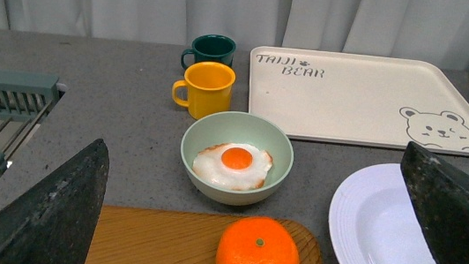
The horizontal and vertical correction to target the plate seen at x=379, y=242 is 16.5 centimeters to the right and 27.0 centimeters down.
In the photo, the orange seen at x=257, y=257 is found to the right of the gripper.
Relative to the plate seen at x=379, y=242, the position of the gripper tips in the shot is higher.
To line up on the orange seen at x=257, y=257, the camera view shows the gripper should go down.
